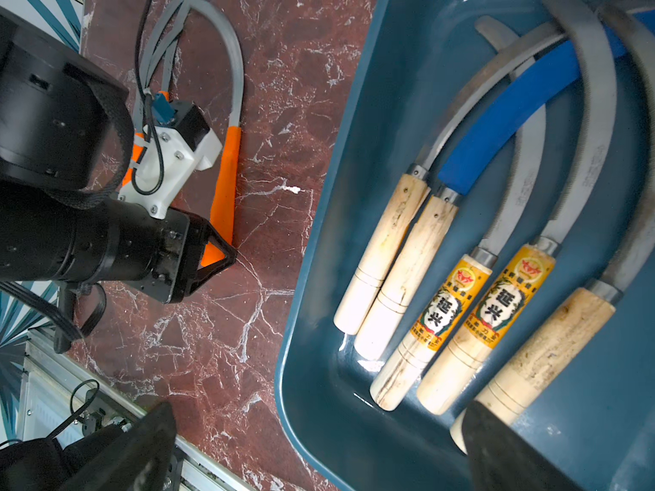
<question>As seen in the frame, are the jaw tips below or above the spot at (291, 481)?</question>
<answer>Above</answer>
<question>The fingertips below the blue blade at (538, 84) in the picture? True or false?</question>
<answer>True</answer>
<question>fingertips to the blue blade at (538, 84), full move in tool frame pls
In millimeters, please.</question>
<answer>Right by 144 mm / up by 95 mm / forward by 152 mm</answer>
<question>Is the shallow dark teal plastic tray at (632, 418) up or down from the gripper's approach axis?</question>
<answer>Down</answer>
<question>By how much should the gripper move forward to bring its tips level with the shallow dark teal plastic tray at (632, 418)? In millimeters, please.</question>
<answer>56 mm</answer>
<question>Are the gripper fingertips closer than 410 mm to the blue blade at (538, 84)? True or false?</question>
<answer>True</answer>
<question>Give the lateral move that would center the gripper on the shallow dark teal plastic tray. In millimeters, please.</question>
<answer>Right by 196 mm</answer>
